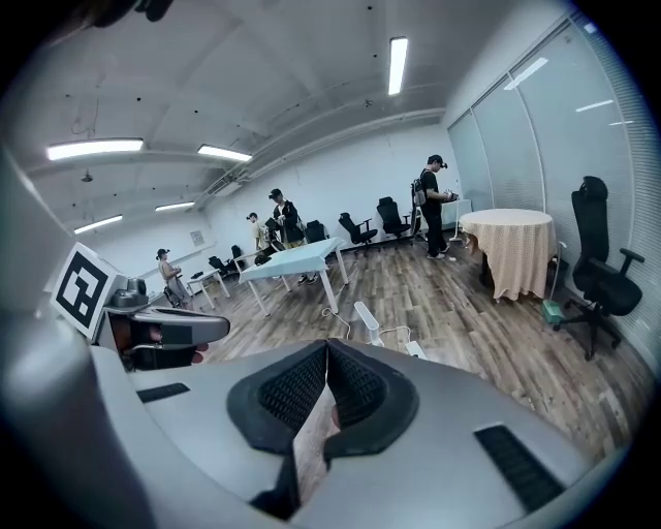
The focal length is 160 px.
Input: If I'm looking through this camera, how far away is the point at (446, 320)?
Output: Roughly 1.1m.
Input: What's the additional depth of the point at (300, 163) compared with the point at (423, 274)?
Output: Approximately 1.7m.
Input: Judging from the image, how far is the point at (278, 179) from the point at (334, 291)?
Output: Around 3.6m, point to point.
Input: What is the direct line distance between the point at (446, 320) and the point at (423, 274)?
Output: Just about 0.9m.
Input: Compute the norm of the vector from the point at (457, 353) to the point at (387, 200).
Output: 3.4m or so.
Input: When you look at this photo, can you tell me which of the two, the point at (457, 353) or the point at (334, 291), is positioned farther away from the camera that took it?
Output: It would be the point at (334, 291).
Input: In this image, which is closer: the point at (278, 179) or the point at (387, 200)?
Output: The point at (387, 200).
